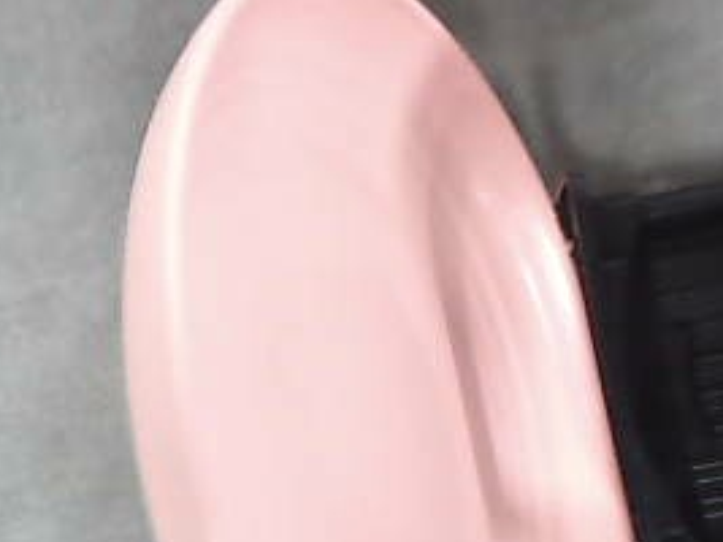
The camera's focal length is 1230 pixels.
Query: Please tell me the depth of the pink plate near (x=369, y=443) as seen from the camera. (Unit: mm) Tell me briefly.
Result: The pink plate near (x=369, y=443) sits about 269 mm away.
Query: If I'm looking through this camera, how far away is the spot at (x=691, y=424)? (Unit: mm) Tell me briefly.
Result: That's 352 mm.
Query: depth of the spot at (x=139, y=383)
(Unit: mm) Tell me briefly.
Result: I'd estimate 198 mm.
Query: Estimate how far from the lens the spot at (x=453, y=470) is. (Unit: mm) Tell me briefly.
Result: Close to 297 mm.
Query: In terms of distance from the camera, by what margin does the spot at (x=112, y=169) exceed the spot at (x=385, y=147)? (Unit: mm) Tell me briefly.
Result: The gap is 89 mm.
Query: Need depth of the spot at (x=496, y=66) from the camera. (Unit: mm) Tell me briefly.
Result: 384 mm.
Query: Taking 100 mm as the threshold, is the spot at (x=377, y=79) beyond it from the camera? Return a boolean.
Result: true
